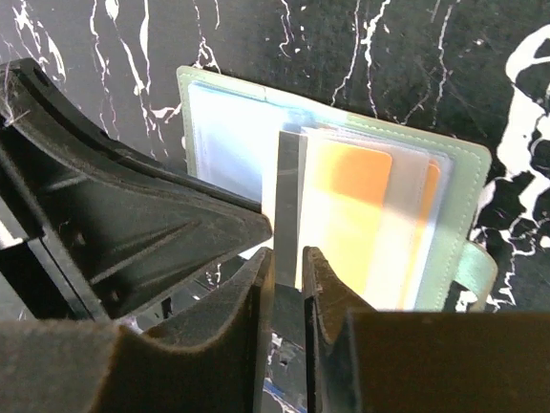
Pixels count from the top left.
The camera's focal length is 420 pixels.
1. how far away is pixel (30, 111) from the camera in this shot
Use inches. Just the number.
5.5
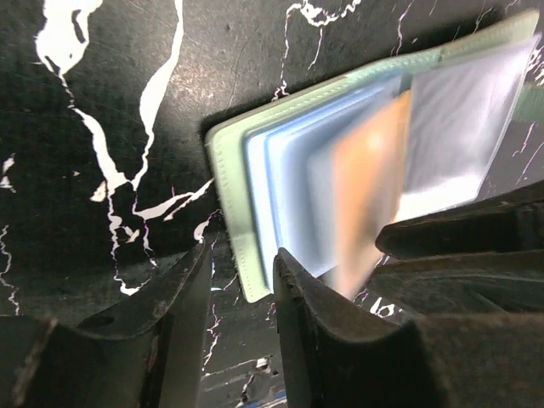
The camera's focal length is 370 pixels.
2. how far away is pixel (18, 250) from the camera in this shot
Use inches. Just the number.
4.4
